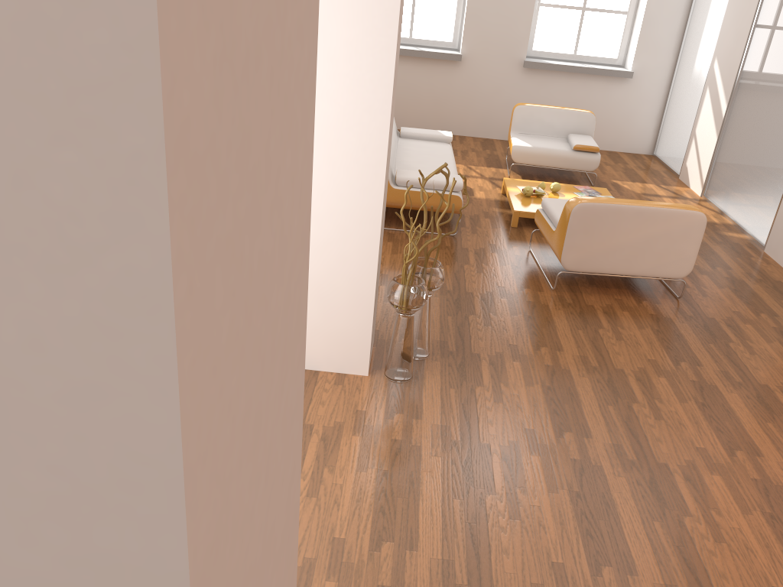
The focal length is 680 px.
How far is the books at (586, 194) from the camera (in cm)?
628.2
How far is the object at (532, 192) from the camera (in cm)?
611.7
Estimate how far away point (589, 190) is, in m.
6.432
